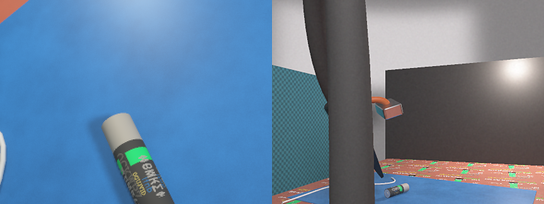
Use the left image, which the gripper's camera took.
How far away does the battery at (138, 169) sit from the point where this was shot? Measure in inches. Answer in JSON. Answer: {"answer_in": 7.2}
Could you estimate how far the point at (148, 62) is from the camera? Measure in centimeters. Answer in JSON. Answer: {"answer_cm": 23.5}
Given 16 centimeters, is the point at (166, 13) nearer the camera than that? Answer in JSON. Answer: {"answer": false}
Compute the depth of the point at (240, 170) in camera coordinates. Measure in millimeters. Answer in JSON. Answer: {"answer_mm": 181}
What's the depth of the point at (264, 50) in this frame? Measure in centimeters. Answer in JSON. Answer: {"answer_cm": 20.7}
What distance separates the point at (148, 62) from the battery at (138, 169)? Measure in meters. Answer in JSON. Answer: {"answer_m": 0.087}
